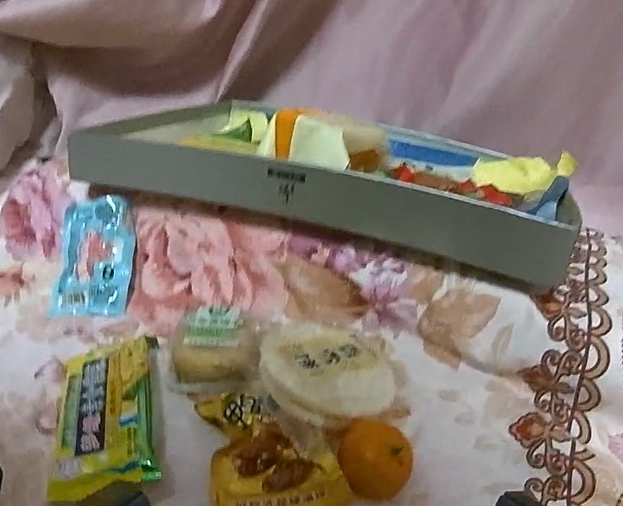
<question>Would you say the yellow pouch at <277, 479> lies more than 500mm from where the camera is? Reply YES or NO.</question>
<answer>NO</answer>
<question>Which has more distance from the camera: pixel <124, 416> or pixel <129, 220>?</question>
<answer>pixel <129, 220></answer>
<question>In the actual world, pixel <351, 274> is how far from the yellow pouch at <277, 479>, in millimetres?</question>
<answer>138mm</answer>
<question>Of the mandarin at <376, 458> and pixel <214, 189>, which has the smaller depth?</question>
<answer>the mandarin at <376, 458></answer>
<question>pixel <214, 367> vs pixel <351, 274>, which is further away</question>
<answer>pixel <351, 274></answer>
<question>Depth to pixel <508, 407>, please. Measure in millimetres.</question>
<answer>278mm</answer>
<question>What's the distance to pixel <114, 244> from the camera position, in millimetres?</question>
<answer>369mm</answer>
